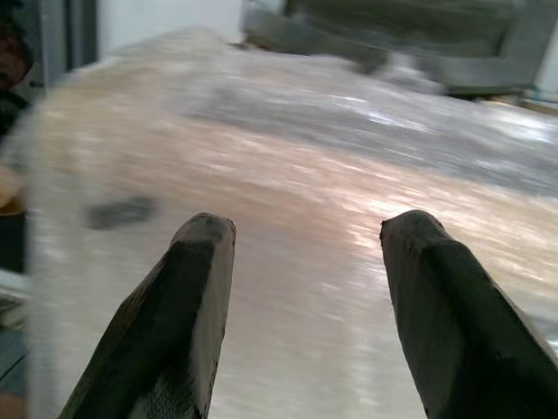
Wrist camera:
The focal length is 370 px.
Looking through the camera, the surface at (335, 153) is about 21.2 centimetres away.
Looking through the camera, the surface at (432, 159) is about 21.6 centimetres away.
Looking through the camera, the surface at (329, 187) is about 20.4 centimetres away.
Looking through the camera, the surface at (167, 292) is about 6.3 centimetres away.
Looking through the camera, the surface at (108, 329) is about 6.2 centimetres away.
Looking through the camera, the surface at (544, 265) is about 19.2 centimetres away.
